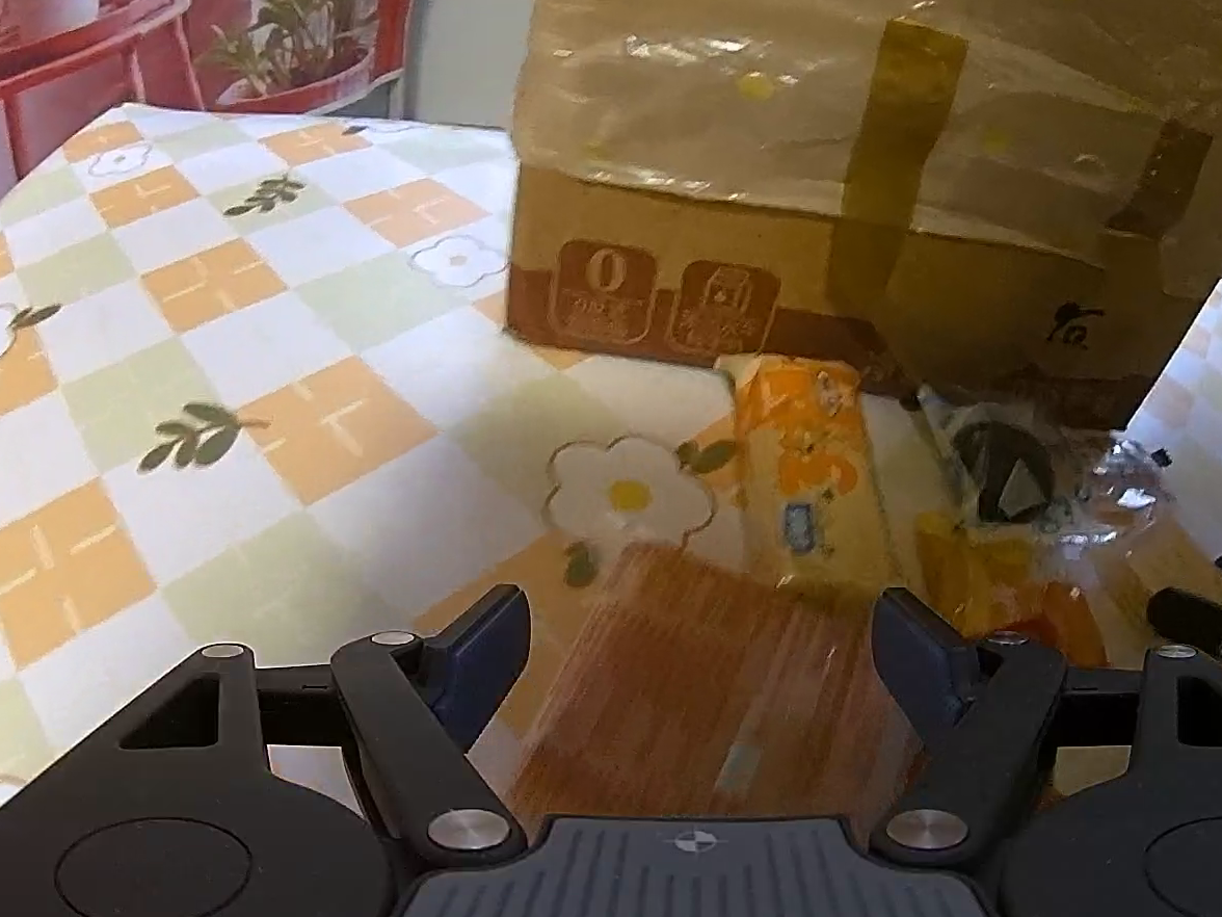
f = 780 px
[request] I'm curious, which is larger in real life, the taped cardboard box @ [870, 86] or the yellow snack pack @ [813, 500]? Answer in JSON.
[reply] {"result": "taped cardboard box"}
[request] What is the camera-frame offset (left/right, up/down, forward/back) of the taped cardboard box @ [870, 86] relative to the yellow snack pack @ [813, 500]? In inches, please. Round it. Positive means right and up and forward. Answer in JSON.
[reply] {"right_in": 1, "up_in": 5, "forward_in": 0}
